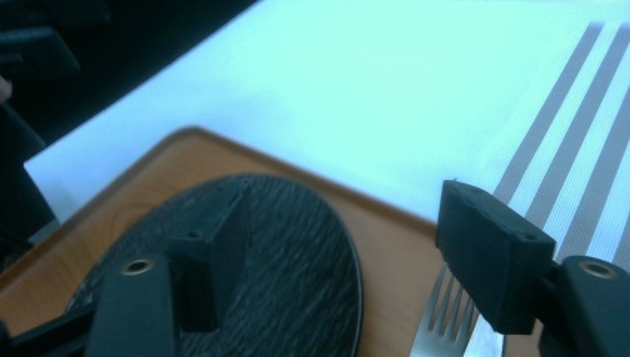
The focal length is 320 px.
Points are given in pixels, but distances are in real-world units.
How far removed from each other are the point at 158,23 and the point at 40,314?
0.888 metres

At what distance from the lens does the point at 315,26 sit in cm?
46.5

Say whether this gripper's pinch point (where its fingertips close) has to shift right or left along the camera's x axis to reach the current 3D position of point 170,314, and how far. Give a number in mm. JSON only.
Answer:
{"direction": "left", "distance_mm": 32}

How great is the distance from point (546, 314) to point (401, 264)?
0.139 metres

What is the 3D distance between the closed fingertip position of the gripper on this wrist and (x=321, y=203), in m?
0.117

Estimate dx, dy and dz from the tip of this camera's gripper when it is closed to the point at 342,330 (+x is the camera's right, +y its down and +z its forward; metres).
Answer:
(0.006, 0.076, 0.063)

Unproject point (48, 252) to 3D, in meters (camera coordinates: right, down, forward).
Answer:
(-0.246, 0.068, 0.296)

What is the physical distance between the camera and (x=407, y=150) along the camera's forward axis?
0.881ft

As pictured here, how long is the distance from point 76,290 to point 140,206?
3.39 inches

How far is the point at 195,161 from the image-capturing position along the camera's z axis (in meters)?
0.326

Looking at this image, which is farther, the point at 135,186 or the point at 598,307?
the point at 135,186

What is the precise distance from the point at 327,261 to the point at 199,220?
0.453ft

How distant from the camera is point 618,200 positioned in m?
0.194

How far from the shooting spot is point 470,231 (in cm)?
8.5

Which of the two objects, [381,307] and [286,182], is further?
[286,182]

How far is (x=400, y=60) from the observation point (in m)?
0.356

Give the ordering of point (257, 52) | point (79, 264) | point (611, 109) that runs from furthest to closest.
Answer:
point (257, 52) > point (79, 264) > point (611, 109)

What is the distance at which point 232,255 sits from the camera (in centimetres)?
8.1

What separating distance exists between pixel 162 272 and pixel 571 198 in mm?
238

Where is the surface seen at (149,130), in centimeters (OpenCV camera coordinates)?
(-20.4, -5.9, 39.7)

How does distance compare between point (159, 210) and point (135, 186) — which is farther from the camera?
point (135, 186)

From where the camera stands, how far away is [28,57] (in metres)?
0.180

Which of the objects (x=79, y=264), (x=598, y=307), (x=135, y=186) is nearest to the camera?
(x=598, y=307)

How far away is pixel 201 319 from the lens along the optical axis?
0.068 metres

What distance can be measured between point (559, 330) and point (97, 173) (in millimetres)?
426

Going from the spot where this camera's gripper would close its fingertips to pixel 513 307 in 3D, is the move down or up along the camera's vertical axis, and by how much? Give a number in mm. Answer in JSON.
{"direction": "down", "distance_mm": 22}

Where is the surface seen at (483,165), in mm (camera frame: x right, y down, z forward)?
(126, -9, 239)
